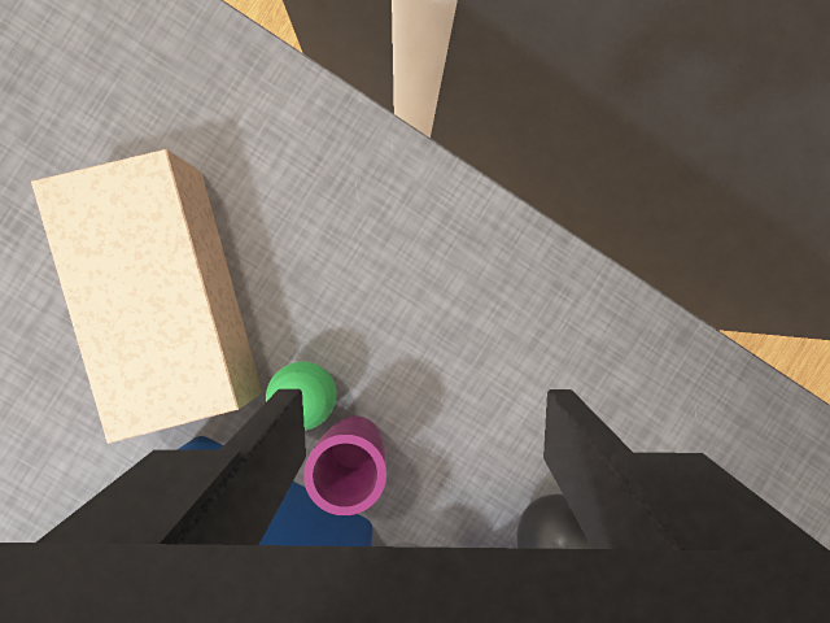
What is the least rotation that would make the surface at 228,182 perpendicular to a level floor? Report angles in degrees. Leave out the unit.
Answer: 90
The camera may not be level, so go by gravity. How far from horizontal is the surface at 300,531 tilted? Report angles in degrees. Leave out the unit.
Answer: 90
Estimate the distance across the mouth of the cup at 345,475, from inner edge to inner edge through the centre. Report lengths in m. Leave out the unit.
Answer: 0.036
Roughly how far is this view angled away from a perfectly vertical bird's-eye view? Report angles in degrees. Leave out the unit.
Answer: 3
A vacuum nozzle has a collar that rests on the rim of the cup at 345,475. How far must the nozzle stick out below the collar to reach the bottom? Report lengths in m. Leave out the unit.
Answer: 0.043
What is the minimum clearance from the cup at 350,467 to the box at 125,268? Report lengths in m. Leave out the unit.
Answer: 0.049
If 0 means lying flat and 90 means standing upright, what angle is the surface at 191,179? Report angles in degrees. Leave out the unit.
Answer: 90
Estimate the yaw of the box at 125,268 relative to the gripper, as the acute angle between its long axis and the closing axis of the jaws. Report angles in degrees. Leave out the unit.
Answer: 76
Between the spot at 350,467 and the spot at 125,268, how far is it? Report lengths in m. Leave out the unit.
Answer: 0.182
